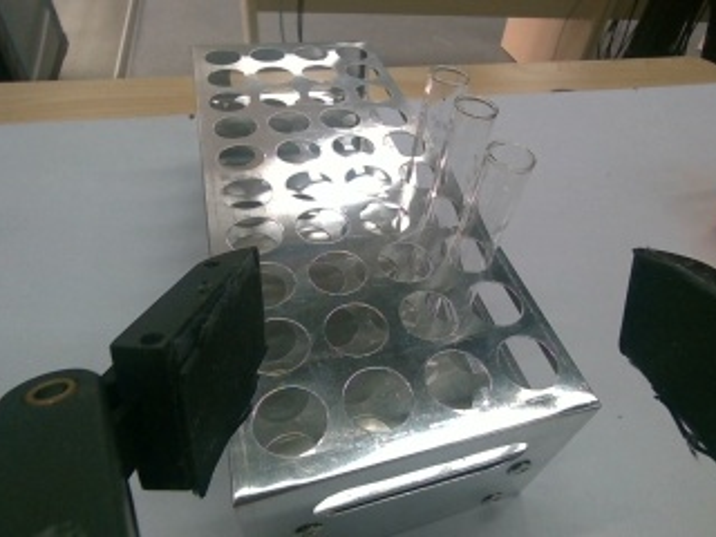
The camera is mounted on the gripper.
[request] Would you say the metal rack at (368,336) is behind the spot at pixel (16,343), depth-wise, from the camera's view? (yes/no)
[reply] no
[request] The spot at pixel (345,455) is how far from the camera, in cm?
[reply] 12.1 cm
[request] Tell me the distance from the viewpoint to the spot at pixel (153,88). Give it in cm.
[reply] 42.1 cm
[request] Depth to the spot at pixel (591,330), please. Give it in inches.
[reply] 9.6 in
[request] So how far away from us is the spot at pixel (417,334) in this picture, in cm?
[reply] 14.6 cm
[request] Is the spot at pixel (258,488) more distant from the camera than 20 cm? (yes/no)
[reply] no
